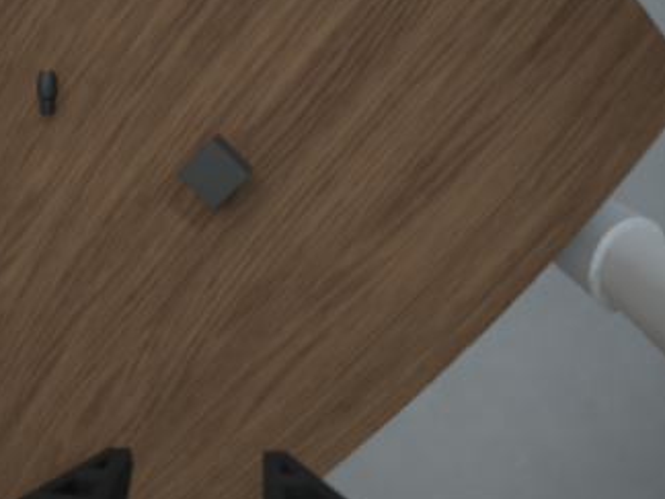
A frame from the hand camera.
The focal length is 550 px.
Measured from the camera, the plug at x=48, y=91 is 36 centimetres away.
Measured point to point, the plug at x=48, y=91 and the cube at x=214, y=171 are 14 centimetres apart.
The vector from pixel x=286, y=280 to pixel x=64, y=159 has a length of 20 centimetres.
From the viewpoint of this photo, pixel x=286, y=280 is 44 centimetres away.
In camera coordinates, the cube at x=214, y=171 has a depth of 37 centimetres.
